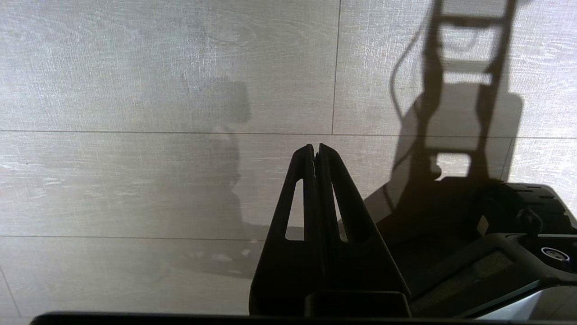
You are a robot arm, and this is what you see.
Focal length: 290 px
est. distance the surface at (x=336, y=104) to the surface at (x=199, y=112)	206 millimetres
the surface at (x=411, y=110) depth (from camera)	438 millimetres
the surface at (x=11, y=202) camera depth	509 millimetres
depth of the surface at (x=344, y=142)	457 millimetres
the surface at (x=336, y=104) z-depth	437 millimetres
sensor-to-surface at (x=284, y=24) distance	399 millimetres
